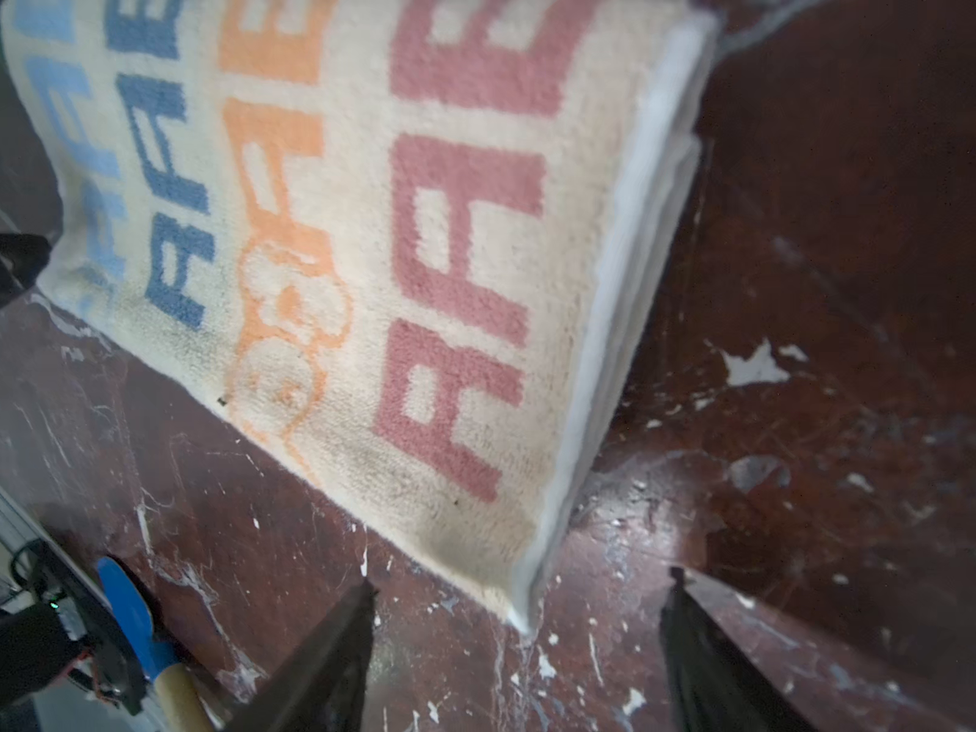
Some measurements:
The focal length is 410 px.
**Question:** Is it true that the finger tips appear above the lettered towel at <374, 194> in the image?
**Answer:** No.

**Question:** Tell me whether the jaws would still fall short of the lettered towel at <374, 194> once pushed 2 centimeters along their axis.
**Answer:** Yes.

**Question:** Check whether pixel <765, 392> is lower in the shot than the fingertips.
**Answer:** No.

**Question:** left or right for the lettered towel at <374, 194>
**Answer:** Left.

